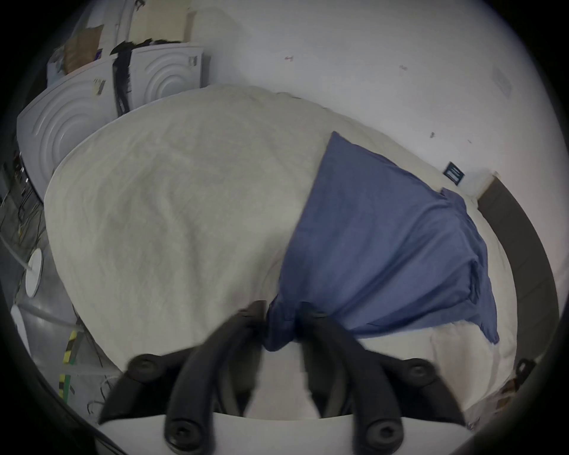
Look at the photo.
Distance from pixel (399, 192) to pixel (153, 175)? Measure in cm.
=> 44.1 cm.
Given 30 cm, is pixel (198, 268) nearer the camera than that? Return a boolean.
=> True
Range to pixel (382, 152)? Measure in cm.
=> 47.7 cm.
